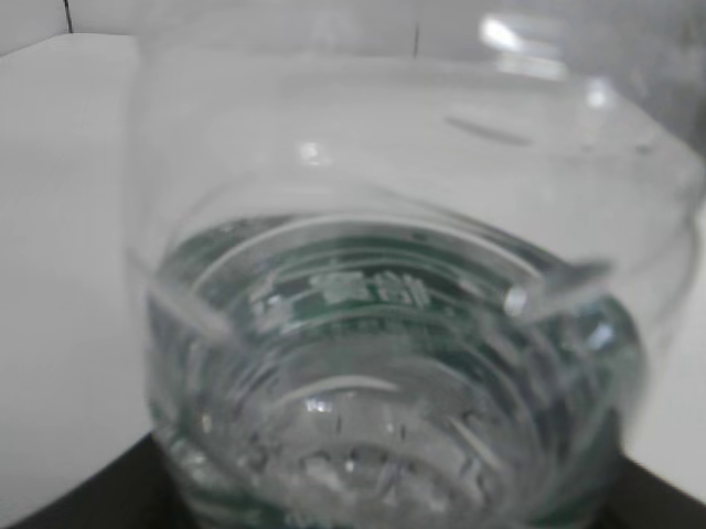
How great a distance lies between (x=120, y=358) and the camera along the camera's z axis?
183 mm

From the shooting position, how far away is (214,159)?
0.327m

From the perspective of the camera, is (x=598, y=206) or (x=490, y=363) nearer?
(x=490, y=363)

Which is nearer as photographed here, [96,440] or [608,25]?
[96,440]

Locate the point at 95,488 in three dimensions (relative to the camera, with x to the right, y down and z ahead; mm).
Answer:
(-35, 33, 75)

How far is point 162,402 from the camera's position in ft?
0.550

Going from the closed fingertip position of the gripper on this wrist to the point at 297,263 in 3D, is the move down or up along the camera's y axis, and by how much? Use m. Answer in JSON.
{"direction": "up", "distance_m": 0.027}

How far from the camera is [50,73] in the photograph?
0.452m

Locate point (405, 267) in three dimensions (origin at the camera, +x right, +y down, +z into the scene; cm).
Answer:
(2.4, 1.0, 24.6)

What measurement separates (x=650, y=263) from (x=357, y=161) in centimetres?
17.5

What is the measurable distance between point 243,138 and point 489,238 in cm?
17.7

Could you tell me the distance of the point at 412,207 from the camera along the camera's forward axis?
299mm

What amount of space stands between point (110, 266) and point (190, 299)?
0.043 m

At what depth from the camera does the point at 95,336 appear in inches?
7.50

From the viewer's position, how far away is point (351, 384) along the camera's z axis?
0.581 feet

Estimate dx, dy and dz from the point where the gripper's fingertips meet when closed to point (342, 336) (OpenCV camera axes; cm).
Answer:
(-0.6, -0.2, 8.0)

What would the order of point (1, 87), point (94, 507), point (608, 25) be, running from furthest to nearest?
point (608, 25) > point (1, 87) > point (94, 507)

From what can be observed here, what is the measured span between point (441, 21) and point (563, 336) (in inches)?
19.68

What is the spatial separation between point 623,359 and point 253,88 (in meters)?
0.349

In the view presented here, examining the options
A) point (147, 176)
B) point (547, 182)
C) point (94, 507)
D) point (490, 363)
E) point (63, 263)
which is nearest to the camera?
point (94, 507)

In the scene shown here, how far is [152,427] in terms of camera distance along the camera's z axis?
16.1cm

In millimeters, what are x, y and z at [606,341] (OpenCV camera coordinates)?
(101, 38, 217)

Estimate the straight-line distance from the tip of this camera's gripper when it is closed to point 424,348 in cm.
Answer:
8.2

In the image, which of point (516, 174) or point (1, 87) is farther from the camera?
point (1, 87)

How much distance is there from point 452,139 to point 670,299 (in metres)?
0.196

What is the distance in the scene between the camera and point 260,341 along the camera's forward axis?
19.3 centimetres

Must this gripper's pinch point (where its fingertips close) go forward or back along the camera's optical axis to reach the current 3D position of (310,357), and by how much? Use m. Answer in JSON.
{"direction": "forward", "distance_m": 0.068}
